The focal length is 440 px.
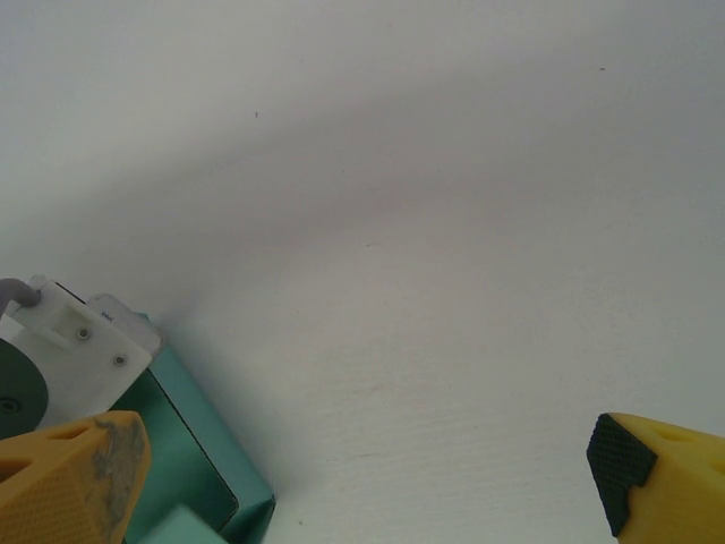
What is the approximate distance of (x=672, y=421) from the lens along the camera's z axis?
0.189 m

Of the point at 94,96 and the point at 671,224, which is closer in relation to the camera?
the point at 671,224

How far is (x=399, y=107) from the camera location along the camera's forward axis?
26.5cm

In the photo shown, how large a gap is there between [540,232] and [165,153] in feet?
0.874

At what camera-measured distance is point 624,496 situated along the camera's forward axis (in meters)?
0.083

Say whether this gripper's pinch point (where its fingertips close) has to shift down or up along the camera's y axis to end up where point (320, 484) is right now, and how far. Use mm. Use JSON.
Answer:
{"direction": "down", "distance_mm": 80}

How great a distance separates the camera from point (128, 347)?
0.676 ft

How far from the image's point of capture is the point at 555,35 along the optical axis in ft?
0.786

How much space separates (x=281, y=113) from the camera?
0.967ft

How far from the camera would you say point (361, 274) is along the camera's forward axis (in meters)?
0.253

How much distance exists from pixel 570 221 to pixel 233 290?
0.654 ft

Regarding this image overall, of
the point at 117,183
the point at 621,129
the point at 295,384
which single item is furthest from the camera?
the point at 117,183

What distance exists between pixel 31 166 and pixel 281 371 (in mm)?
307

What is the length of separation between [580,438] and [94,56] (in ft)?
1.499

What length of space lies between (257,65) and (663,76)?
247 mm

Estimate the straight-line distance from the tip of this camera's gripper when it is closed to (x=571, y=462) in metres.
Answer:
0.150

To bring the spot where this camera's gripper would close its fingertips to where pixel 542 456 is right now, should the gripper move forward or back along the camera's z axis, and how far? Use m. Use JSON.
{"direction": "forward", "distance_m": 0.111}

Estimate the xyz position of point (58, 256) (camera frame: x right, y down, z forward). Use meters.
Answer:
(-0.242, -0.012, 0.345)

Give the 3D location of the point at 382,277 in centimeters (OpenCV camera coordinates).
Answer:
(1.0, 0.3, 24.8)

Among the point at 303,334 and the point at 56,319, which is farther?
the point at 303,334

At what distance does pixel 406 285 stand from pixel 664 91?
0.524 feet

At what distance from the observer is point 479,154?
24.2 cm

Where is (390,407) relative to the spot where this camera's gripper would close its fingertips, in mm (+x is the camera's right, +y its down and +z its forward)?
(12, 36, 139)

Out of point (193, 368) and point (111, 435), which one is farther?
point (193, 368)

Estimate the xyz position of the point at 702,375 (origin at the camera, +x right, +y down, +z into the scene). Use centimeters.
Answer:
(14.6, 4.5, 18.9)

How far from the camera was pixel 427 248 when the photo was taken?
24.3 cm

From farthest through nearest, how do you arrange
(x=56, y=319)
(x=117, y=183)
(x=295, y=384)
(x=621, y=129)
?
(x=117, y=183)
(x=295, y=384)
(x=621, y=129)
(x=56, y=319)
